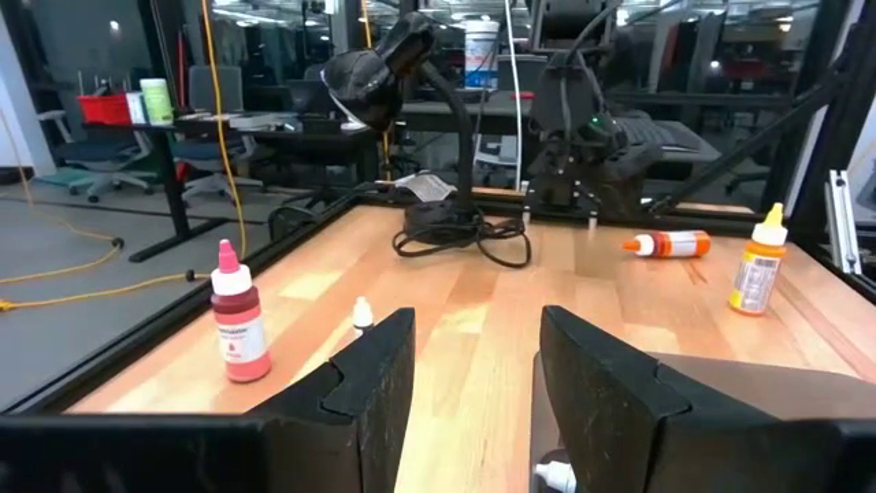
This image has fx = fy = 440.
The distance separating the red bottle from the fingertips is 28.6 centimeters.
